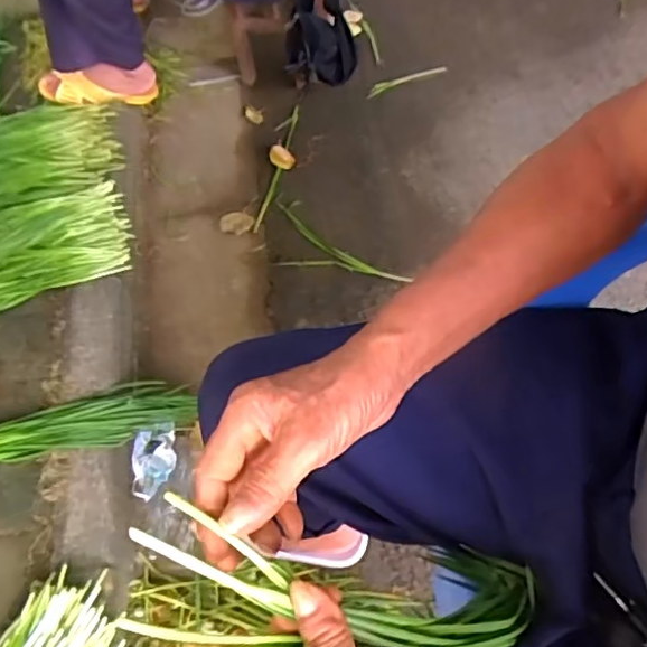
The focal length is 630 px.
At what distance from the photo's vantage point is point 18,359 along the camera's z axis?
3.500 feet

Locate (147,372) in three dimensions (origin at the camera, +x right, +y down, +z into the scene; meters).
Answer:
(-0.312, 0.086, 1.155)

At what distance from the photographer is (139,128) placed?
1387 mm

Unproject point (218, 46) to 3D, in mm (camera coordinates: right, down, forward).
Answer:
(-246, -667, 1518)

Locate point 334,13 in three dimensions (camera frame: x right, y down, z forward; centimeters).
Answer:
(2.4, -60.4, 121.5)

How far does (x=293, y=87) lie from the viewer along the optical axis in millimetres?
1424

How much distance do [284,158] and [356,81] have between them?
27.1 centimetres

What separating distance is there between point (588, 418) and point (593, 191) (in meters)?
0.164

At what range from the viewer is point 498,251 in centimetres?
39.5

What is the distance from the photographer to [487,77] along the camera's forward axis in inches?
56.13

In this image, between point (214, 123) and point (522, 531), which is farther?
point (214, 123)

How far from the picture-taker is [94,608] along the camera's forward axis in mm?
824

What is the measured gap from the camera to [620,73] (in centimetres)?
134.1

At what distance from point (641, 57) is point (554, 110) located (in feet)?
0.913

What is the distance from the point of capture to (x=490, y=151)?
1.274 meters

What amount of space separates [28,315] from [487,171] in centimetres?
88.9

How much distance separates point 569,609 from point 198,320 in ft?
2.853

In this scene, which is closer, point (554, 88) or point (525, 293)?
point (525, 293)

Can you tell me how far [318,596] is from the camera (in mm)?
331

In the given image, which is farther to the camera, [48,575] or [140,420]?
[140,420]

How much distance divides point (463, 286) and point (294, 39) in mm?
994

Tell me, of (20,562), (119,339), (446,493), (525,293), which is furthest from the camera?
(119,339)

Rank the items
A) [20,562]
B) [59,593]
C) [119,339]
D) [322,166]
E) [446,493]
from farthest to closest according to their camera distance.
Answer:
[322,166], [119,339], [20,562], [59,593], [446,493]
